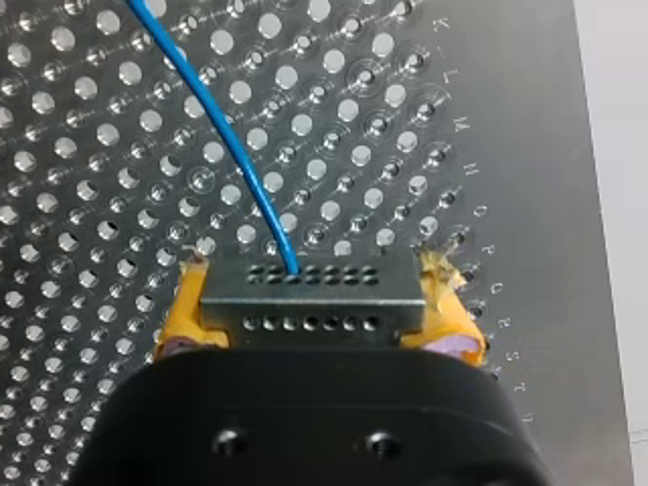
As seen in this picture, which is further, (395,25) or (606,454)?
(606,454)

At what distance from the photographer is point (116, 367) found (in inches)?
12.19

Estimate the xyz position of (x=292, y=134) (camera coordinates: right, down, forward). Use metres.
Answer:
(-0.013, -0.046, 0.257)

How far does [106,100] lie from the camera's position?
252 mm

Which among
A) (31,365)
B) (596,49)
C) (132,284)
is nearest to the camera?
(132,284)

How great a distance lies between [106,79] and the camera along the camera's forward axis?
24.9 cm

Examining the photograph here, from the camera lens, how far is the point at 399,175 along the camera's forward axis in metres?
0.26

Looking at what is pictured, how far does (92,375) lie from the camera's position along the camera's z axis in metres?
0.31

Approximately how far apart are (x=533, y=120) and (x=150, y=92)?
158 millimetres

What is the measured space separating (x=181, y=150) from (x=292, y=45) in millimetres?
65

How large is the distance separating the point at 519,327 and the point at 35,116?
0.24m

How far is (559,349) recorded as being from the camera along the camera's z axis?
0.30 m

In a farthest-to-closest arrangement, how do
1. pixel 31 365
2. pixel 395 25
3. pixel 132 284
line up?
pixel 31 365, pixel 132 284, pixel 395 25

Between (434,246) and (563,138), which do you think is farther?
(434,246)

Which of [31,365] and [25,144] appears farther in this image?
[31,365]

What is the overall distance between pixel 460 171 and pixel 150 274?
0.15 meters

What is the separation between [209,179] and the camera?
0.27 meters

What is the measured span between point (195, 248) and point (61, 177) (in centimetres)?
6.6

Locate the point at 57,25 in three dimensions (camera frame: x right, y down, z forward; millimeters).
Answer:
(-106, -86, 240)

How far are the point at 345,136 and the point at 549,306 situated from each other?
0.419 feet

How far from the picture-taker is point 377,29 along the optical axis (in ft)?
0.78

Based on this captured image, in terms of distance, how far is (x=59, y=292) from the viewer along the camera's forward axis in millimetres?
292

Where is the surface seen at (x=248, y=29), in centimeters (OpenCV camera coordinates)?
(-3.0, -8.4, 24.0)
